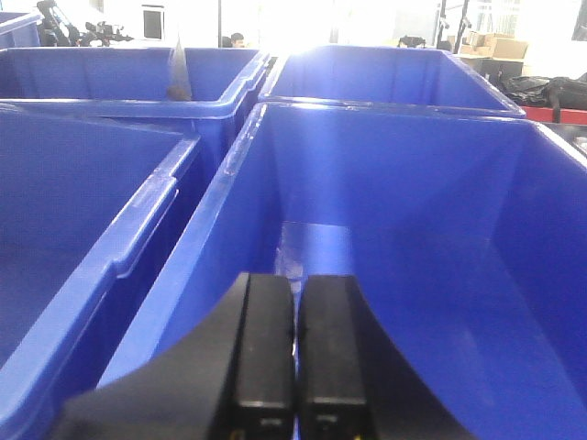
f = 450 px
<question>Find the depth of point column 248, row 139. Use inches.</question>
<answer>Around 18.6 inches.</answer>
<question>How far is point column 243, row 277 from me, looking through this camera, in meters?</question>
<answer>Roughly 0.116 meters.</answer>
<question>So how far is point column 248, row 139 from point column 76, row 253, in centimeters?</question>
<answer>~25.9 centimeters</answer>
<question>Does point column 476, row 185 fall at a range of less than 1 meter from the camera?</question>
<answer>Yes</answer>
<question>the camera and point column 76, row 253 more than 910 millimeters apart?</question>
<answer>No</answer>
